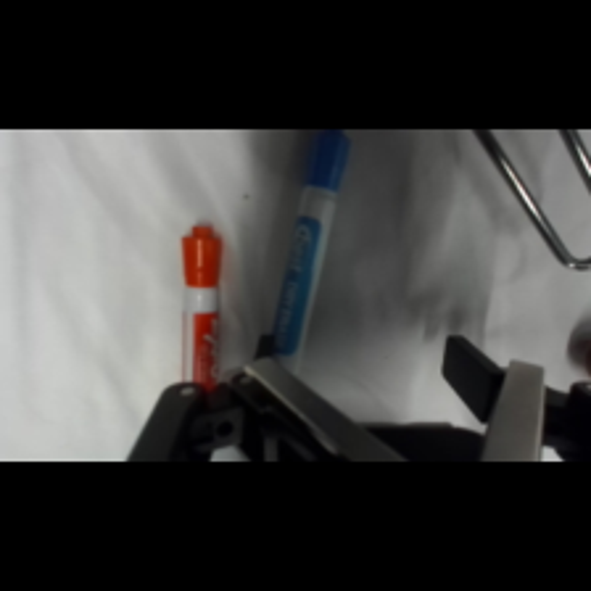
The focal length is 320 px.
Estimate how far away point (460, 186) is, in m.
0.162
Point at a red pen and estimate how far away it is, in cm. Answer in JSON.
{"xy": [201, 251], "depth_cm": 15.0}
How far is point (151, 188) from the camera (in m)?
0.153
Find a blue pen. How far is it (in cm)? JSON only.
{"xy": [331, 149], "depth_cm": 14.4}
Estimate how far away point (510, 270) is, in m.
0.173
